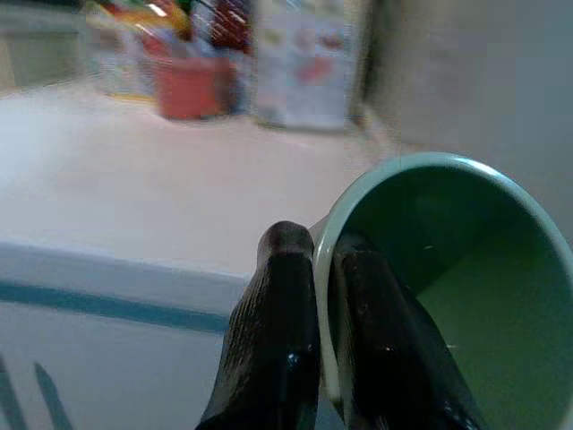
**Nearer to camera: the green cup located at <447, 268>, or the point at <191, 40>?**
The green cup located at <447, 268>.

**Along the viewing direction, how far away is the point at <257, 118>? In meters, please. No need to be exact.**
Roughly 0.51 m.

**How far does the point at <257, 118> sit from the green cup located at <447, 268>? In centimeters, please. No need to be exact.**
Roughly 42 cm.

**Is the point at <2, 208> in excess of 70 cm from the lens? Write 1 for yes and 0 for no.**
0

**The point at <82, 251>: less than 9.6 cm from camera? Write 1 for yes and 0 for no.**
0

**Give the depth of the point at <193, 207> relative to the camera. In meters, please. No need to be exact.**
Roughly 0.30 m.

